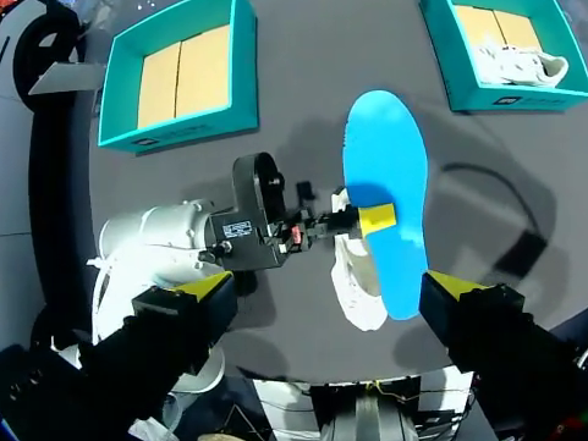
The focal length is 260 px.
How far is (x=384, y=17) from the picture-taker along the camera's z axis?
42.3 cm

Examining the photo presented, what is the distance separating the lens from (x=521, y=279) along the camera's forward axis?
1.394 feet

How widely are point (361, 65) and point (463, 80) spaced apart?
0.710ft

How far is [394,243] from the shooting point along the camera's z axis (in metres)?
0.247

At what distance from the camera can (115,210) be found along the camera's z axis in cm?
63.8

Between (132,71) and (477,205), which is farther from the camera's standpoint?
(132,71)

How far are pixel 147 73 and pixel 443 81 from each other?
2.491ft

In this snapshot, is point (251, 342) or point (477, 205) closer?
point (477, 205)

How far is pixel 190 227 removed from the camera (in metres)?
0.254

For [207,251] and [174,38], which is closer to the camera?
[207,251]

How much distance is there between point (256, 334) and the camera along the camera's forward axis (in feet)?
1.882

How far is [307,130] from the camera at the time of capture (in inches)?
19.46

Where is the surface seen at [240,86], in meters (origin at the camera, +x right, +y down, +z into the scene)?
(-0.102, -0.234, 0.411)

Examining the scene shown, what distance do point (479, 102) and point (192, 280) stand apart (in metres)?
0.549

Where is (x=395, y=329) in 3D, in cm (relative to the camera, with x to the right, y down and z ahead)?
(21.1, 24.6, 50.3)

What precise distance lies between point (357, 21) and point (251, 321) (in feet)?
2.395

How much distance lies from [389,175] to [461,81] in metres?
0.305

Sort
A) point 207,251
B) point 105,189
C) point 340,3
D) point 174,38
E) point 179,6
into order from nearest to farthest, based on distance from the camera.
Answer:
point 207,251 → point 179,6 → point 340,3 → point 174,38 → point 105,189

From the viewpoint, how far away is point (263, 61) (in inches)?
19.52

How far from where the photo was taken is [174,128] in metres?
0.442

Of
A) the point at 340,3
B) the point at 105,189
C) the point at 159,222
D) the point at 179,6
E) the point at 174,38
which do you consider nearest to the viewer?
the point at 159,222

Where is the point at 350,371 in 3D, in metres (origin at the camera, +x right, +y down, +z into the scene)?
(0.119, 0.369, 0.537)

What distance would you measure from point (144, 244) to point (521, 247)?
2.281ft
